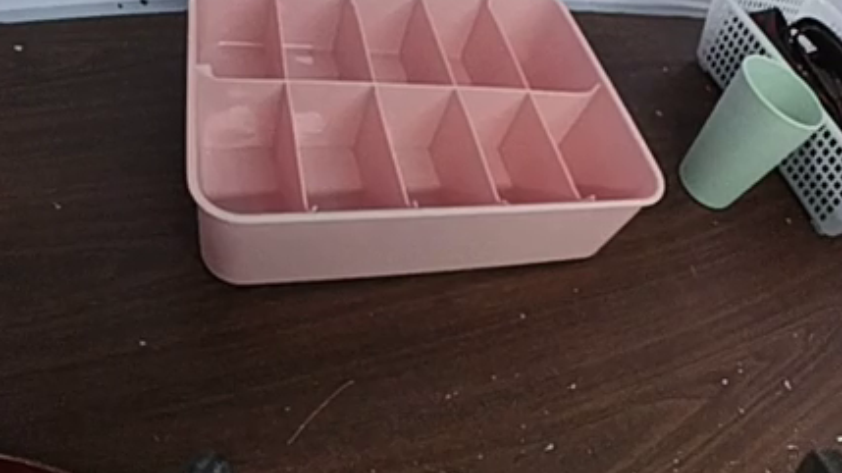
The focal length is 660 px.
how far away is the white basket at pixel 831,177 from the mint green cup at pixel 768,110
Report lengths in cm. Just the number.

15.5

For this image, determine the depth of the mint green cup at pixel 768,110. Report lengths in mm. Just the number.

496

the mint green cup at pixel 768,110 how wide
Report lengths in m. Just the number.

0.071

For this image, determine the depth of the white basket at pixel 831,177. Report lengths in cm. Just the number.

59.3

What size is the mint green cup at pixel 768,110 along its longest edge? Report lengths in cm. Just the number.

14.5

